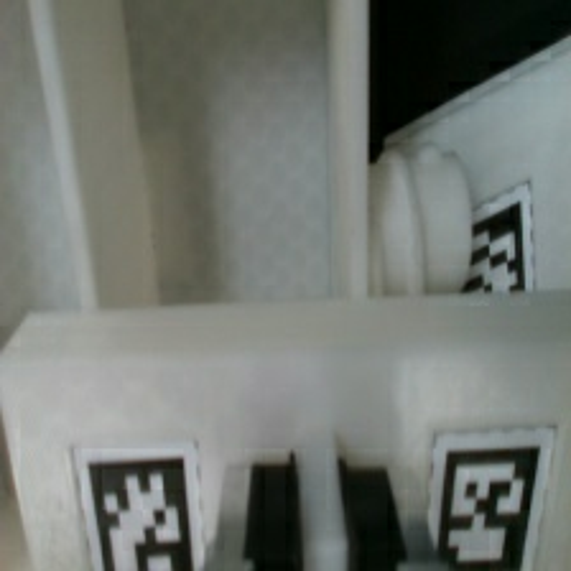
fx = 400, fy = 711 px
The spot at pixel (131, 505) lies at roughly 7 centimeters from the camera.
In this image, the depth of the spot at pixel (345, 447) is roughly 7 centimeters.
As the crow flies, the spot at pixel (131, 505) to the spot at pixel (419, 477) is 5 centimeters.
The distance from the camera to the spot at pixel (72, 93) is 8 centimeters.
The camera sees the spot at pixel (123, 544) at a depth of 8 centimeters.
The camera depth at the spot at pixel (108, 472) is 7 centimeters.
